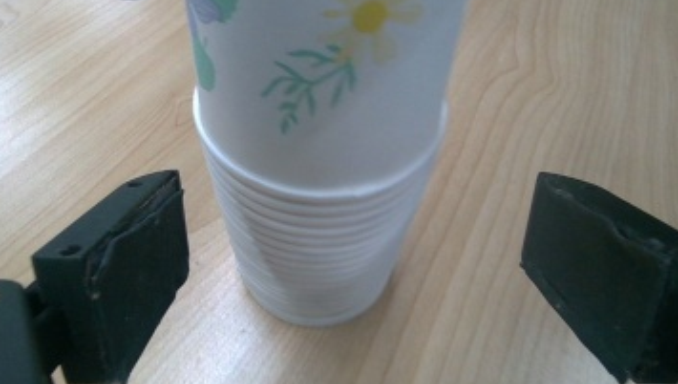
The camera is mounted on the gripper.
Q1. What's the camera's distance to the spot at pixel (79, 341) (m)?
A1. Approximately 0.064 m

Q2. What's the depth of the spot at pixel (323, 115) in this frame (m)?
A2. Approximately 0.083 m

Q3. does the spot at pixel (552, 100) sit closer to the lens than the spot at pixel (109, 224) does
A3. No

Q4. Give me the range from the camera to the spot at pixel (579, 190). Use m.
A4. Approximately 0.086 m

Q5. Please report the distance between the lens and the spot at pixel (310, 20). Use m.
A5. Approximately 0.068 m

Q6. Next, the distance between the spot at pixel (552, 100) and the spot at pixel (323, 115). Use m.
A6. Approximately 0.244 m

Q7. Estimate the distance that separates the spot at pixel (79, 341) and the spot at pixel (109, 224). Use m.
A7. Approximately 0.019 m

Q8. Where along the depth axis is the spot at pixel (625, 172), counting from the camera (m)?
A8. Approximately 0.242 m

